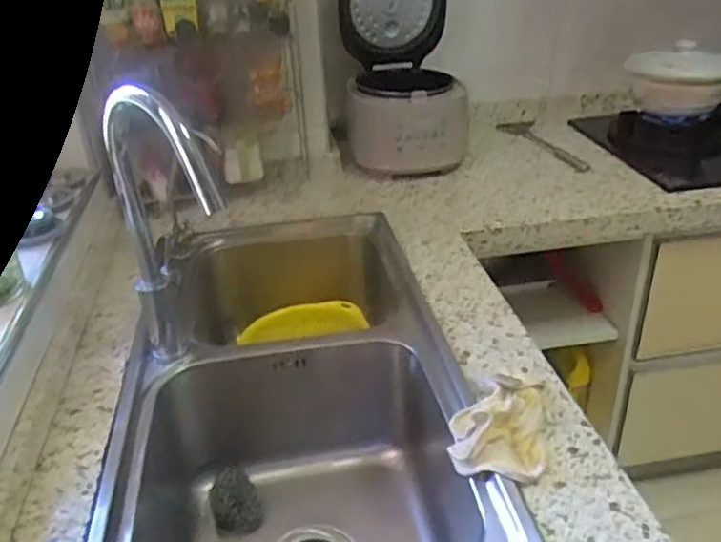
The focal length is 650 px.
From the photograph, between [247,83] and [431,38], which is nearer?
[247,83]

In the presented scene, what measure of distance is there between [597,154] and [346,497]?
0.87 meters

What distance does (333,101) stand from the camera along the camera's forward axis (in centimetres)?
139.1

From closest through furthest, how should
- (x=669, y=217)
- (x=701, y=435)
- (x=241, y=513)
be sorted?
(x=241, y=513)
(x=669, y=217)
(x=701, y=435)

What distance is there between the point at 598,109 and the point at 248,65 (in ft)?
2.91

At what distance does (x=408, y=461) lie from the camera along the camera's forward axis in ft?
2.95

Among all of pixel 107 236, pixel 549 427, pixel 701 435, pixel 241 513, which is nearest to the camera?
pixel 549 427

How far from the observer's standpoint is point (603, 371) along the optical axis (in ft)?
4.72

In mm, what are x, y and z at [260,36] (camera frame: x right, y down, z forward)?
(-161, -378, 1056)

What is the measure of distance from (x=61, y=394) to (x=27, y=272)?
0.15m

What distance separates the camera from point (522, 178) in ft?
4.17

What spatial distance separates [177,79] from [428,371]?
2.145 ft

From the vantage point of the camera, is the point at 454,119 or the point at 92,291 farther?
the point at 454,119

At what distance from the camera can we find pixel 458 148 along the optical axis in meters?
1.28

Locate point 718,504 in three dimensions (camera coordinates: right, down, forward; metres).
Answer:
(0.799, 0.520, 1.459)

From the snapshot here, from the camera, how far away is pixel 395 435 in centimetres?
90.8

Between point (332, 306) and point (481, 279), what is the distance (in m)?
0.27

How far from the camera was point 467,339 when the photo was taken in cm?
83.1

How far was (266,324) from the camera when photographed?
1075 millimetres

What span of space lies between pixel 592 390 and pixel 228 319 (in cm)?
84.0

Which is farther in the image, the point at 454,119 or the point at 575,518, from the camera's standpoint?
the point at 454,119

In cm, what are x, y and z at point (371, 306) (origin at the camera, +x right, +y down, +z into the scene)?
(1.9, 6.3, 115.5)

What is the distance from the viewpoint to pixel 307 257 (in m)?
1.12
